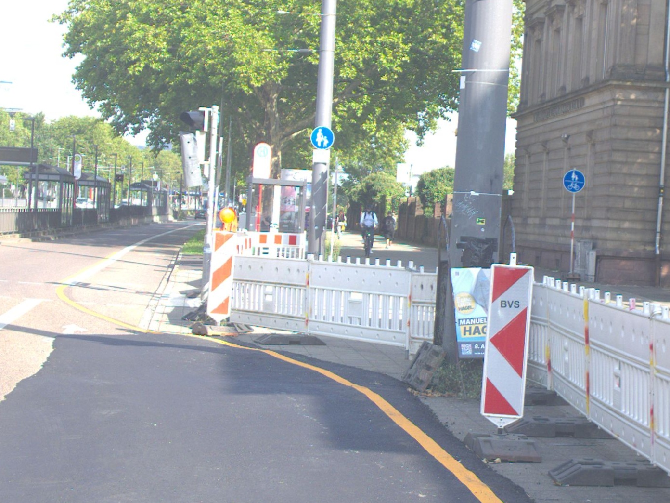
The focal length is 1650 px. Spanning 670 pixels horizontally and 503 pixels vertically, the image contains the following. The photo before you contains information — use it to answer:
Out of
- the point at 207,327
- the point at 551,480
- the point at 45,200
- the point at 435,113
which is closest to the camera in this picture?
the point at 551,480

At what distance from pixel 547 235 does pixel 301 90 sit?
2273 centimetres

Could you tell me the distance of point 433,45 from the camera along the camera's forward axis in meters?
66.0

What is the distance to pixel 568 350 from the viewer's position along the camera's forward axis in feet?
45.9

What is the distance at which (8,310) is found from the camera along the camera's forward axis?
22.3 meters

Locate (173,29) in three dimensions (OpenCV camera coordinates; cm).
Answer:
(-554, -758, 5679)

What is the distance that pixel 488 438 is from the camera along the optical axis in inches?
445

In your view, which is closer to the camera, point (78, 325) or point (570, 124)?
point (78, 325)

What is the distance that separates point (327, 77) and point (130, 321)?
172ft

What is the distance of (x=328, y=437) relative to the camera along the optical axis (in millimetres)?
11146

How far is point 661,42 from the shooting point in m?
43.4

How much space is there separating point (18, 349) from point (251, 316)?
5029 mm

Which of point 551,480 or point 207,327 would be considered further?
point 207,327

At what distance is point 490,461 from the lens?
36.0 ft

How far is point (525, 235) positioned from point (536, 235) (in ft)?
8.69

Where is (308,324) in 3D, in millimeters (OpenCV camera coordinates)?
(-338, 909, 20816)

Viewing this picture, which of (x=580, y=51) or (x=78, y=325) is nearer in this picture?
(x=78, y=325)

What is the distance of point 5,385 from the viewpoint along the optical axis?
48.0 ft

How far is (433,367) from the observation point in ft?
49.2

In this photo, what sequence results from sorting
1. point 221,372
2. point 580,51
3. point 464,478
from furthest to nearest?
1. point 580,51
2. point 221,372
3. point 464,478

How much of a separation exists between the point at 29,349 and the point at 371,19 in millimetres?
40947

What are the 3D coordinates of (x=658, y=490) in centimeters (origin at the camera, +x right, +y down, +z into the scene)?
(196, 144, 998)

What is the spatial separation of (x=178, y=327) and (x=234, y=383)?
7732 millimetres
